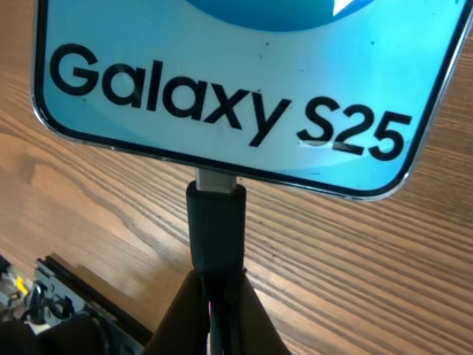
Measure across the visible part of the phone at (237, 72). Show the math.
Physical size ≈ 7.6 cm
Edge pixels: (33, 72), (451, 72)
Apparent size = 451 - 33 = 418 px
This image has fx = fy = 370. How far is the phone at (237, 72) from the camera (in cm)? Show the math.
Depth = focal length × physical size / apparent size = 370 × 7.6 / 418 = 6.7 cm
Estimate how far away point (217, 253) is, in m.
0.084
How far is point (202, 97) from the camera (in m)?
0.068
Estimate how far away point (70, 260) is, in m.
0.495
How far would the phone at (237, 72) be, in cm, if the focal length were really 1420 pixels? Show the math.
Depth = focal length × physical size / apparent size = 1420 × 7.6 / 418 = 25.8 cm
